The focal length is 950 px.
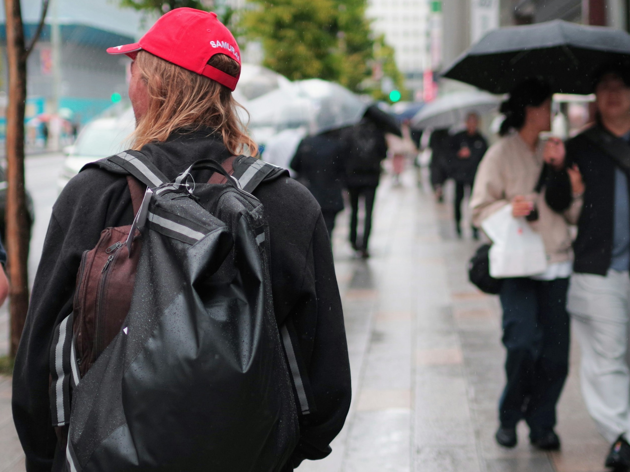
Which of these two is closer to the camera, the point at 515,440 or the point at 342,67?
the point at 515,440

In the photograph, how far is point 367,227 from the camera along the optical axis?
42.2ft

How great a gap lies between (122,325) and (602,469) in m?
3.55

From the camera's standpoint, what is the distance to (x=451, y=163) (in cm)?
1470

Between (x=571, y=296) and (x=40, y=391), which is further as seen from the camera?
(x=571, y=296)

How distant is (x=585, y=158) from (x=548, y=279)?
0.64m

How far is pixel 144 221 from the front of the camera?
1.75m

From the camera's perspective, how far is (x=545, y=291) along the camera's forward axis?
4911mm

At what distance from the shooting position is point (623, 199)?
460 cm

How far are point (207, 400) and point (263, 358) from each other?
0.13 metres

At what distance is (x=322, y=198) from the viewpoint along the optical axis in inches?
435

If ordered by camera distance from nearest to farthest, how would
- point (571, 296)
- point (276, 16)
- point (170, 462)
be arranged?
point (170, 462) → point (571, 296) → point (276, 16)

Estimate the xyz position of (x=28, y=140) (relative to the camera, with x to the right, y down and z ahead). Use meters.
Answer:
(-17.56, -5.86, 57.84)

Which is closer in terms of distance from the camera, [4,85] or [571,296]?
[571,296]

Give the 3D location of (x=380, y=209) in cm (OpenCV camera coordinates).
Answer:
(148, -60, 2134)

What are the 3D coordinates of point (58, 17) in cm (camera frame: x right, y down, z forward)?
(-1406, -1197, 5153)

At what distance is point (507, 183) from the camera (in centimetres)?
495

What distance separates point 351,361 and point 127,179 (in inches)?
213

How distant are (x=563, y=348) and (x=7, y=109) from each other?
13.2 feet

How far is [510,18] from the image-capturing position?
20.4m

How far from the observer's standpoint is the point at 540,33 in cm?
485

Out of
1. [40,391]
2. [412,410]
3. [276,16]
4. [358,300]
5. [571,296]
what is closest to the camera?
[40,391]

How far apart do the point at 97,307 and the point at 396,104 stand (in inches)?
2186
